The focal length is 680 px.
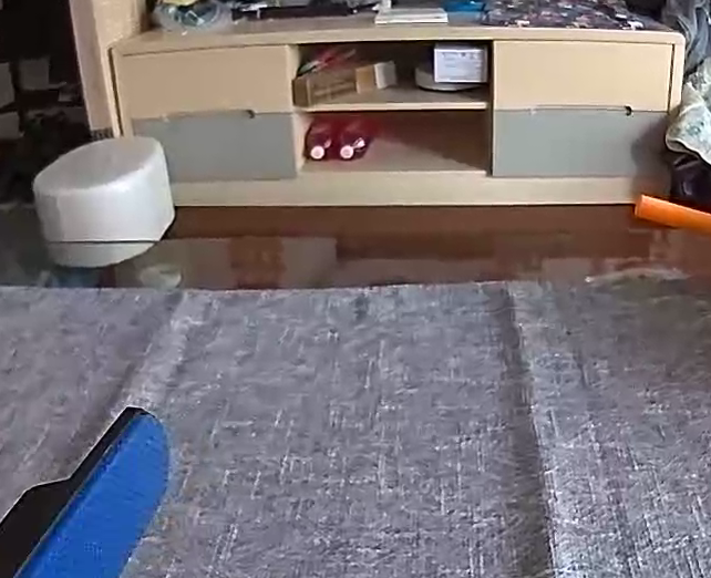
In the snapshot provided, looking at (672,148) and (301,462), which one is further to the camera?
(672,148)

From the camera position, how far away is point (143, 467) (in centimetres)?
10.8

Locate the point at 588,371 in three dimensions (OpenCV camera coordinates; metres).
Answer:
(0.178, 0.066, 0.502)

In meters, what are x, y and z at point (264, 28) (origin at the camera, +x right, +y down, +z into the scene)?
(-0.248, -0.666, 1.666)

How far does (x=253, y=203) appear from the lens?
1815mm

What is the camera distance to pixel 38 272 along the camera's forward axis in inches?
28.31

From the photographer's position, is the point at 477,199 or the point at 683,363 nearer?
the point at 683,363

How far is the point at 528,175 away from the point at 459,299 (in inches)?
45.91

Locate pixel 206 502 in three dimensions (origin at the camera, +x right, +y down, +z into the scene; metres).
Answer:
(-0.097, 0.137, 0.419)

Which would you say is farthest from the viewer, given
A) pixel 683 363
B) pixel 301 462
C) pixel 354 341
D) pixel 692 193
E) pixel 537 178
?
pixel 537 178

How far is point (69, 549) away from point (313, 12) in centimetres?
184.3

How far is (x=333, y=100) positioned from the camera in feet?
5.642

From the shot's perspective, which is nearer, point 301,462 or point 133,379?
point 301,462

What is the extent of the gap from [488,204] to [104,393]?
136.9 cm

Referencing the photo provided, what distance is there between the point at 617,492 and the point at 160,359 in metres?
0.369

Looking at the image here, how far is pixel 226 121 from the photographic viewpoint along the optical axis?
1.717 metres

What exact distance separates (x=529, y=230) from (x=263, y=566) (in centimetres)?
135.7

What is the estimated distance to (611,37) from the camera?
1.476m

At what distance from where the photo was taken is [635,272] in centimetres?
62.4

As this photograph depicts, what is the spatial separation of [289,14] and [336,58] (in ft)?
0.680

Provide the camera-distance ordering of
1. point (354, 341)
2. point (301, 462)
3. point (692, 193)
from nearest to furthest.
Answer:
1. point (301, 462)
2. point (354, 341)
3. point (692, 193)

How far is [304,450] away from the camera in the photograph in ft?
1.502

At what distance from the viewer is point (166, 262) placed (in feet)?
2.392
